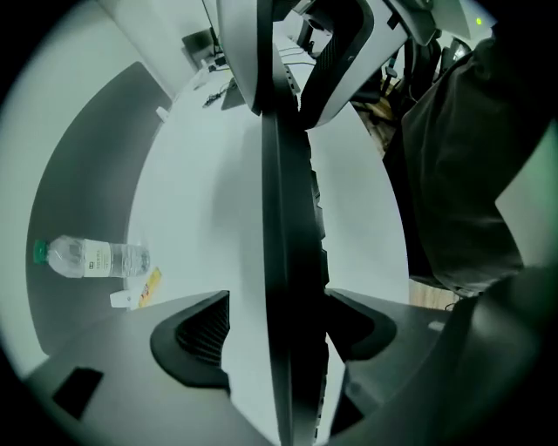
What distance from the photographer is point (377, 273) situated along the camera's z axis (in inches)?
5.86

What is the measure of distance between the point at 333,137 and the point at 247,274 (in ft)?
0.876

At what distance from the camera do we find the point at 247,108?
249 mm

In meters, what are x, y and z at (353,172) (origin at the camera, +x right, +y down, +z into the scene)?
(0.116, -0.080, 0.182)

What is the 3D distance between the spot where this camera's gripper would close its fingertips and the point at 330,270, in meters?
0.078

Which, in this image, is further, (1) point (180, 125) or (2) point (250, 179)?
(1) point (180, 125)

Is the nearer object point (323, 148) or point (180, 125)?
point (323, 148)

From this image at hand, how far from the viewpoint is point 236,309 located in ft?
0.540

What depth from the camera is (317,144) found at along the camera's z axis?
200mm

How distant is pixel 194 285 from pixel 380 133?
1900mm

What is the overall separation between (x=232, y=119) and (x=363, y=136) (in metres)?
0.278

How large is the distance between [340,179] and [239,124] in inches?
9.34

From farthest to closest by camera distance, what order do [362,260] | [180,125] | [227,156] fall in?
1. [180,125]
2. [227,156]
3. [362,260]

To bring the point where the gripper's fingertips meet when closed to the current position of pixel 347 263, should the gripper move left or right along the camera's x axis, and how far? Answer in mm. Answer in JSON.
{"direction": "right", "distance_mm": 82}

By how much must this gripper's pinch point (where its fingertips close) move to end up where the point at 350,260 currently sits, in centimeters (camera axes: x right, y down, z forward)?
(8.6, -0.4, 4.8)

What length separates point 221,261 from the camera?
0.182 meters

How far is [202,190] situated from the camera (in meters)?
0.213

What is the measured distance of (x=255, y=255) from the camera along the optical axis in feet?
0.580

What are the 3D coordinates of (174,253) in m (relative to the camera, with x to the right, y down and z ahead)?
(-0.186, 0.053, 0.197)

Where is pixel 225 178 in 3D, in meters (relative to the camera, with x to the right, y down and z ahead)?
(-0.092, -0.078, 0.210)

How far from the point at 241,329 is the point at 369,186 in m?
0.287

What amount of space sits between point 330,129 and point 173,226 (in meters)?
0.344

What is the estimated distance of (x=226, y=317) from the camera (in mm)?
97

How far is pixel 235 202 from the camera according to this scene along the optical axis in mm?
197

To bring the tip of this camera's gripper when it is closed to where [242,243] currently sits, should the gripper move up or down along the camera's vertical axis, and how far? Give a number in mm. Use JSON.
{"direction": "up", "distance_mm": 25}

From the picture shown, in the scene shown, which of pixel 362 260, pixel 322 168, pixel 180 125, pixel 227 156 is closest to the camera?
pixel 362 260

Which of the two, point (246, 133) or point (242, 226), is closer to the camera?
point (242, 226)
